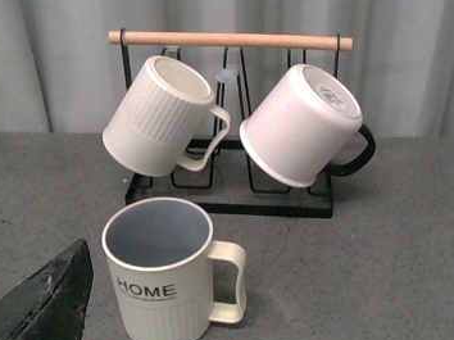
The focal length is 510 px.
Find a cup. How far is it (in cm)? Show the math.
Position in the image: (159, 244)
Opposite edges: (160, 198), (197, 338)
Span in pixels = √((197 - 160)² + (338 - 198)²) = 145 px
Actual span ≈ 11.6 cm
Depth = focal length × actual span / span in pixels = 510 × 11.6 / 145 = 40.8 cm
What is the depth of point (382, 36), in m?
0.669
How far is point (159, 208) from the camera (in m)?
0.423
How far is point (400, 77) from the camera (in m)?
0.677
